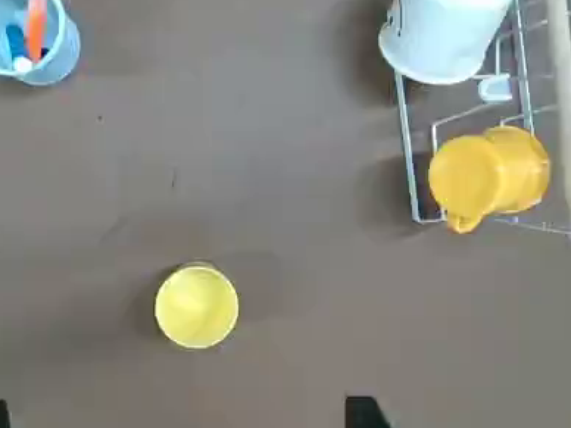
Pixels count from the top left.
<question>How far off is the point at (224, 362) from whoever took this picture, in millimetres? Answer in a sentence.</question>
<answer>The depth of the point at (224, 362) is 609 millimetres.</answer>
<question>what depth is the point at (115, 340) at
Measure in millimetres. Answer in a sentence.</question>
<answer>In camera coordinates, the point at (115, 340) has a depth of 588 millimetres.</answer>
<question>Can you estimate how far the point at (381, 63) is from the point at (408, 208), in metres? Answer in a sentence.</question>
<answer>Going straight from the point at (408, 208) to the point at (381, 63) covers 0.15 metres.</answer>
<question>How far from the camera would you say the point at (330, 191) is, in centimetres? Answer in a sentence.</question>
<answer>In camera coordinates, the point at (330, 191) has a depth of 61 centimetres.</answer>
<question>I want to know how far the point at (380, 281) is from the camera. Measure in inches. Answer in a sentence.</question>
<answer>In this image, the depth of the point at (380, 281) is roughly 25 inches.</answer>
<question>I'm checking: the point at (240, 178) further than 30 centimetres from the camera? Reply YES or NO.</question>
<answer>YES.</answer>
